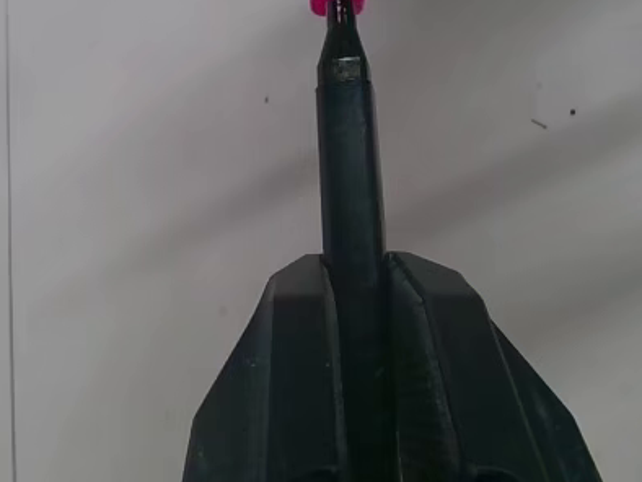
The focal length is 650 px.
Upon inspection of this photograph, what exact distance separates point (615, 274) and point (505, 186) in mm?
42

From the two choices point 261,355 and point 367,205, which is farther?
point 367,205

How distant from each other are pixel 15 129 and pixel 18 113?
0.011 meters

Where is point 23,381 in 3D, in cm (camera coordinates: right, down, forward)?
(-13.1, 6.2, 27.8)

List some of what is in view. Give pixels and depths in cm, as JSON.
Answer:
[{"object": "marker", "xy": [349, 166], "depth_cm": 9.6}]

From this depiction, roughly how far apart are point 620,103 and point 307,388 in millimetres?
168

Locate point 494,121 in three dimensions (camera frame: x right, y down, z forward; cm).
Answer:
(5.7, -3.9, 21.1)

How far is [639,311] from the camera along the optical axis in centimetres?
17.1

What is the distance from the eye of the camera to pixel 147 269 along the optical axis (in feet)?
0.864

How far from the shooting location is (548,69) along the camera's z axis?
20.9cm

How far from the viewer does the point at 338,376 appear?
0.068 metres

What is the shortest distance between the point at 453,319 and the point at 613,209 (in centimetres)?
13.1

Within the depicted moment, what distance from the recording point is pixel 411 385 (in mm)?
75

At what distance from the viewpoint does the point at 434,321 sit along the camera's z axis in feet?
0.241

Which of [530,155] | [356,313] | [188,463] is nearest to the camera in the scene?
[188,463]

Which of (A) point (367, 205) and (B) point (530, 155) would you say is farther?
(B) point (530, 155)

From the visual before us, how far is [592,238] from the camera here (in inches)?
7.24

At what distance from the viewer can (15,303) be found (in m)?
0.299
